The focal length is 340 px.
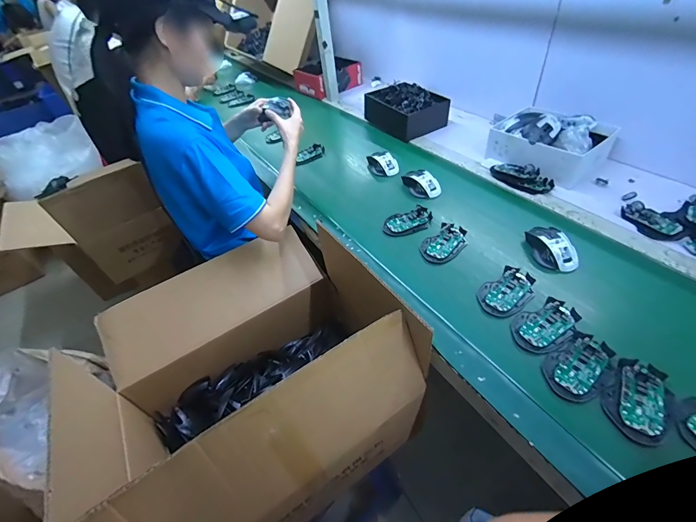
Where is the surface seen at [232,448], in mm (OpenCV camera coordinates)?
(-157, 256, 459)

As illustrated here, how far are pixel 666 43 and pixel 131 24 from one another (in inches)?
41.81

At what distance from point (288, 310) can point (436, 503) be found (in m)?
0.730

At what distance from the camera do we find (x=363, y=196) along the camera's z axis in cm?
87.8

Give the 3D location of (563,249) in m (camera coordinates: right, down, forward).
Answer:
(0.406, -0.022, 0.634)

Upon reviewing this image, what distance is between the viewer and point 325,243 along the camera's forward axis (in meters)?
0.755

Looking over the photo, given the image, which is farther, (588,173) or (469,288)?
(588,173)

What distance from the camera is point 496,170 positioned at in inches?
34.12

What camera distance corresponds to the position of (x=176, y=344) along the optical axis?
0.765m

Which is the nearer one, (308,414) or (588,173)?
(308,414)

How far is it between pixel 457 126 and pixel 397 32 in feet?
1.500

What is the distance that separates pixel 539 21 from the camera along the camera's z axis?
33.84 inches

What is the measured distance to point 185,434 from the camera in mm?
730

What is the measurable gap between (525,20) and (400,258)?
29.21 inches

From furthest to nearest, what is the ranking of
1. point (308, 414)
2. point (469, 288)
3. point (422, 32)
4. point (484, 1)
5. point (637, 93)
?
point (422, 32)
point (484, 1)
point (637, 93)
point (469, 288)
point (308, 414)

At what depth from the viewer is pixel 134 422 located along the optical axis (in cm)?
66.0

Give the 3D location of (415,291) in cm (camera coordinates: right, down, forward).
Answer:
(13.1, 5.9, 64.8)

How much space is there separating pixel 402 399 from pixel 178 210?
0.631m

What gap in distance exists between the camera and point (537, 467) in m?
0.453

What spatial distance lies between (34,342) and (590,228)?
218.5 centimetres

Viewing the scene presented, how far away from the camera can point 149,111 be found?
0.685 meters

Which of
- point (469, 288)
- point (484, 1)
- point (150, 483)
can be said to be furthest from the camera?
point (484, 1)

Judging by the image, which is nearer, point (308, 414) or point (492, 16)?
point (308, 414)
